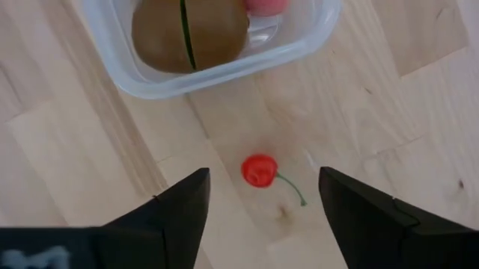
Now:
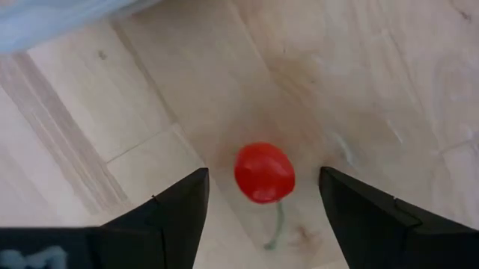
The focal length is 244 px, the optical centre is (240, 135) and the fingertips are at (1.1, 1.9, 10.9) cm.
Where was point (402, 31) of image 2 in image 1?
[339, 95]
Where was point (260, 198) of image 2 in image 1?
[257, 184]
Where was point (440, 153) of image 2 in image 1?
[361, 162]
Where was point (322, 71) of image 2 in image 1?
[297, 113]
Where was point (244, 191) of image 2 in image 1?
[247, 180]
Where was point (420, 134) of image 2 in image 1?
[350, 151]
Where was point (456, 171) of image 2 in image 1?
[369, 172]
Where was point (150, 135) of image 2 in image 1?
[191, 146]
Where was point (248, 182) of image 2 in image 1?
[251, 174]
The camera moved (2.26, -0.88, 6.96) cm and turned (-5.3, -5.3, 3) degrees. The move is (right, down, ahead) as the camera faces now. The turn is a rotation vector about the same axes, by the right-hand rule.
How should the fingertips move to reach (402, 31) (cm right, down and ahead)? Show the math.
Same point in image 1: (339, 95)
Lens distortion: small
Corrected for the turn = (339, 95) rotated by (5.3, 5.3, -3) degrees = (366, 63)
Disparity in x = 366 - 402 = -36 px
Pixels from centre = 366 - 240 = 126 px
Depth = (focal length * move right - pixels from centre * move ahead) / disparity = (244 * 2.26 - 126 * 6.96) / (-36) = (551.44 - 876.96) / (-36) = -325.52 / (-36) = 9.0 cm
Right of the camera: about 6.1 cm
Down from the camera: about -4.0 cm
Offset = (right, down, depth) - fingertips = (6.1, -4.0, 9.0) - (1.1, 1.9, 10.9) = (5.0, -5.9, -1.9) cm
If I closed now, would that point be between the fingertips? no
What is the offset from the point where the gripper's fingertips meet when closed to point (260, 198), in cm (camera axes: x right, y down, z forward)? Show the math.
Same point in image 1: (257, 184)
Lens distortion: small
Corrected for the turn = (257, 184) rotated by (5.3, 5.3, -3) degrees = (281, 160)
Disparity in y = 160 - 198 = -38 px
Pixels from centre = 160 - 135 = 25 px
Depth = (focal length * move down - pixels from centre * move ahead) / disparity = (244 * (-0.88) - 25 * 6.96) / (-38) = (-214.72 - 174) / (-38) = -388.72 / (-38) = 10.2 cm
Right of the camera = (x - centre x) * depth / focal length = (260 - 240) * 10.2 / 244 = 0.8 cm
Down from the camera = (y - centre y) * depth / focal length = (198 - 135) * 10.2 / 244 = 2.6 cm
Offset = (right, down, depth) - fingertips = (0.8, 2.6, 10.2) - (1.1, 1.9, 10.9) = (-0.3, 0.7, -0.7) cm
If I closed now, would that point be between the fingertips? yes
